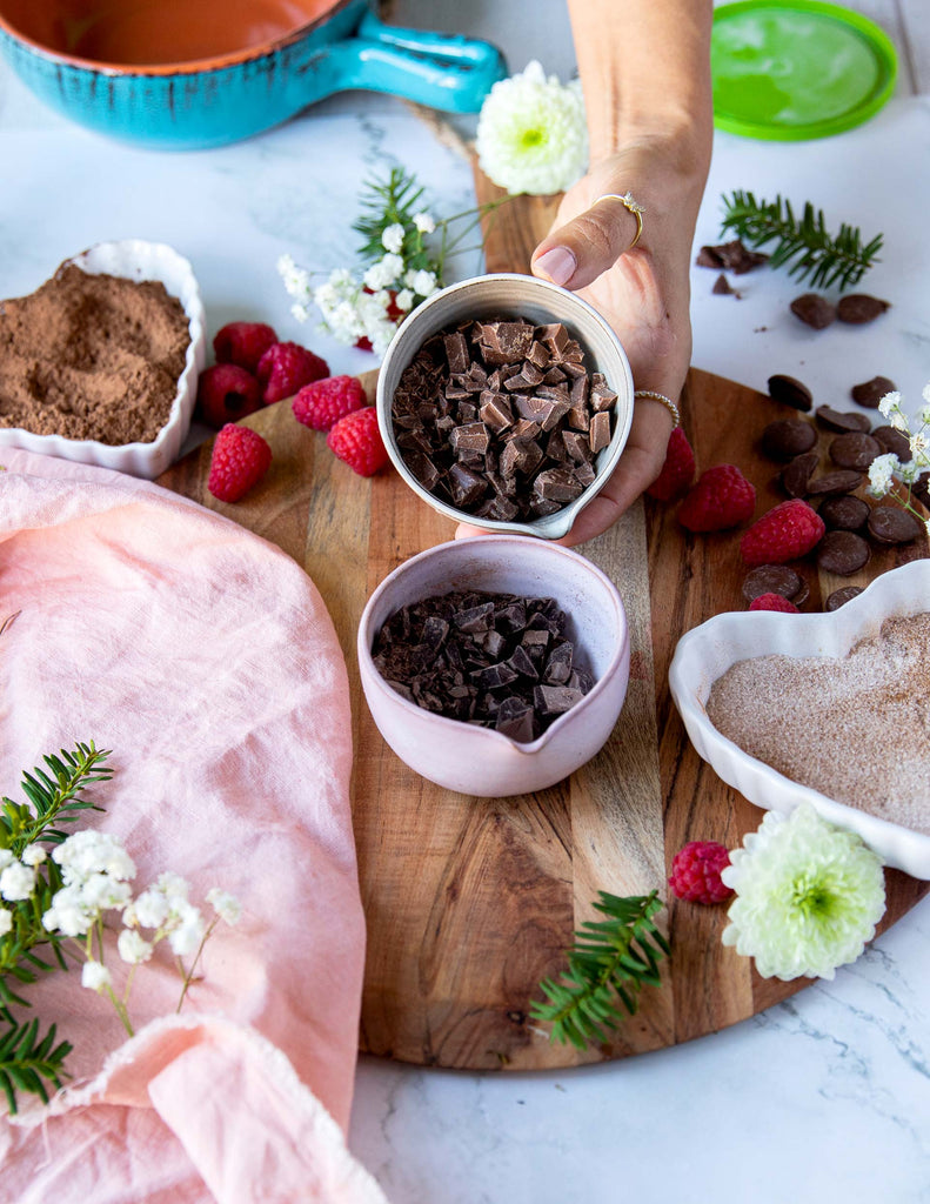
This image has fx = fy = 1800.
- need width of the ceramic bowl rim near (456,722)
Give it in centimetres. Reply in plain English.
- A gripper closing on the ceramic bowl rim near (456,722) needs an opening of about 9.5 cm.
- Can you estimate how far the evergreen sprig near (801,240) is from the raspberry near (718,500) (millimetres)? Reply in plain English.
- The 3D distance between the raspberry near (718,500) and the evergreen sprig near (801,240) comes to 190 mm.
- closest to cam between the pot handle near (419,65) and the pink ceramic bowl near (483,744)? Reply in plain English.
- Depth-wise, of the pot handle near (419,65) and the pink ceramic bowl near (483,744), the nearer is the pink ceramic bowl.
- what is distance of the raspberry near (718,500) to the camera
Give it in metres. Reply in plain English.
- The camera is separated from the raspberry near (718,500) by 0.740 m.
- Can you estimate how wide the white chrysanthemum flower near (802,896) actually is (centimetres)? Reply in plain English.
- To grasp the white chrysanthemum flower near (802,896), the gripper must open about 6.0 cm.
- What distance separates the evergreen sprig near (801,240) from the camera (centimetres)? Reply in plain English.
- The depth of the evergreen sprig near (801,240) is 86.4 cm.
